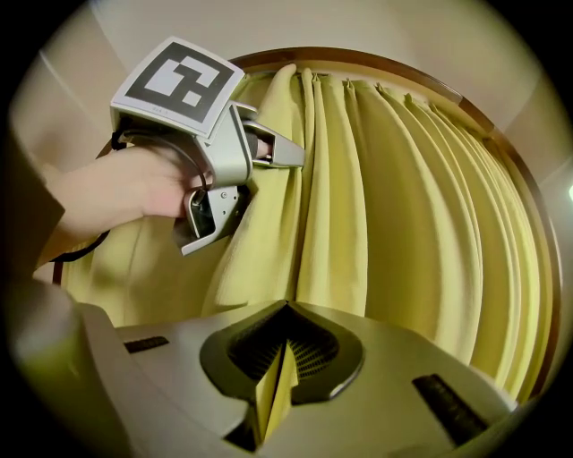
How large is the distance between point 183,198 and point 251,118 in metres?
0.092

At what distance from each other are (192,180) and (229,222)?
0.174 ft

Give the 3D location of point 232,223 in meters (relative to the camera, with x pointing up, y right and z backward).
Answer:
(0.006, -0.052, -0.118)

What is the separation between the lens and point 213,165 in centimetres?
8.5

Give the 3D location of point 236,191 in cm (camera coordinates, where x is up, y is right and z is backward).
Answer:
(3.5, -4.8, -11.6)

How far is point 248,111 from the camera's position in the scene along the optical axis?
0.288 ft

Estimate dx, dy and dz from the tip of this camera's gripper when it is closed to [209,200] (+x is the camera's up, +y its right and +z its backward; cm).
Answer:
(7.7, -5.8, 0.7)

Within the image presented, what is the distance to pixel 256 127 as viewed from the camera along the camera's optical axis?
104mm

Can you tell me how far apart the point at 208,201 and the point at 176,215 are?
36 millimetres

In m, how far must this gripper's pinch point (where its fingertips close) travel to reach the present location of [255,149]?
0.130

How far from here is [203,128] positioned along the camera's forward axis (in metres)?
0.073

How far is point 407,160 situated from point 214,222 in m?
0.312

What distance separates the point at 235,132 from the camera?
90mm

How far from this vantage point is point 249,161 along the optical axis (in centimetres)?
10.2

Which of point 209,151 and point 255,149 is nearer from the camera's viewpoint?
point 209,151

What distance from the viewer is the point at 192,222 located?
97mm

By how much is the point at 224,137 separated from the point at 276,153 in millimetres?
55

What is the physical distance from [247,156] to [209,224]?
0.217 feet

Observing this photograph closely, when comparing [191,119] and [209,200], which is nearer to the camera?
[191,119]

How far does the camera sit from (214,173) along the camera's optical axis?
0.089m

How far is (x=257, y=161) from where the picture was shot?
0.116m

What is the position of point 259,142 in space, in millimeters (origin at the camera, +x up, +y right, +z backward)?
(85, -29, -116)
